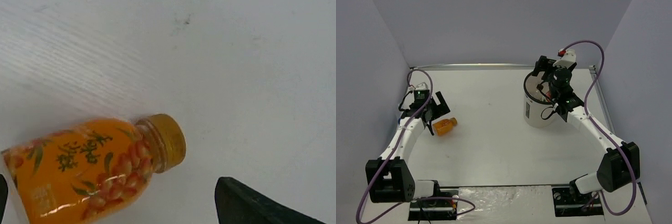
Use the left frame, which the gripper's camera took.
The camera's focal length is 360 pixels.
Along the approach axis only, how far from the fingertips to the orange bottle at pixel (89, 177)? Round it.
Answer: Approximately 3 centimetres
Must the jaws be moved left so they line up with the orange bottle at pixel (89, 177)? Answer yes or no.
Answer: Yes
